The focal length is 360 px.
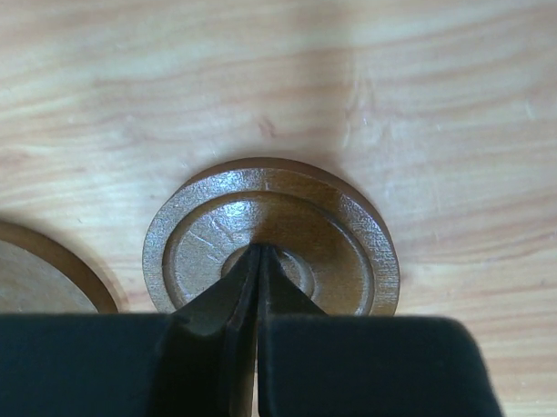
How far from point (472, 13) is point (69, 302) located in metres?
0.201

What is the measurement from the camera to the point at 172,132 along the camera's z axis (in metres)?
0.134

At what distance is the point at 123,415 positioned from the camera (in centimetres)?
2.8

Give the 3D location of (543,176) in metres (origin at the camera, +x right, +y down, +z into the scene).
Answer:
(0.094, -0.011, 0.125)

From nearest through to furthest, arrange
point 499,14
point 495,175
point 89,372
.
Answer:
point 89,372 → point 499,14 → point 495,175

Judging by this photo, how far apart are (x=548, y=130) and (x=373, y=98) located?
5.9 cm

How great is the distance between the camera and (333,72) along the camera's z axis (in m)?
0.118

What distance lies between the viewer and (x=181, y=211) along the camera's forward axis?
0.144 meters

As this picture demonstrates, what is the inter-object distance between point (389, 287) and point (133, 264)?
0.383ft

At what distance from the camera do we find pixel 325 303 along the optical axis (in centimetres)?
15.7

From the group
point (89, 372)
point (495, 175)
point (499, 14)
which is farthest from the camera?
point (495, 175)

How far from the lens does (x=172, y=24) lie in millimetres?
117

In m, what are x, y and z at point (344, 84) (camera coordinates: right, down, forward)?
(0.022, -0.042, 0.119)

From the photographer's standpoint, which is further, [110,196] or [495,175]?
[110,196]

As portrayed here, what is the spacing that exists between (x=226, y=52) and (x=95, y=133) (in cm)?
6.2

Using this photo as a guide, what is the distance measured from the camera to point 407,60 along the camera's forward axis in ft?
0.373

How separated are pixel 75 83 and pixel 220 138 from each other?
2.27 inches

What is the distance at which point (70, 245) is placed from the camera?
166 millimetres

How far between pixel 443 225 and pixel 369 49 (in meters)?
0.072

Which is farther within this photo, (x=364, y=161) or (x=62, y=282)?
(x=62, y=282)

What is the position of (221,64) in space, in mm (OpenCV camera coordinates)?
(-19, -50, 121)

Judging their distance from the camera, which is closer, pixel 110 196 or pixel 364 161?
pixel 364 161

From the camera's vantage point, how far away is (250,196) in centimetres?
13.7
